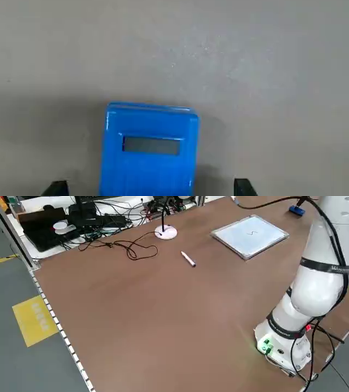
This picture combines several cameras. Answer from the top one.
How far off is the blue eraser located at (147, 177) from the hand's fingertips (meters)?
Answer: 0.006
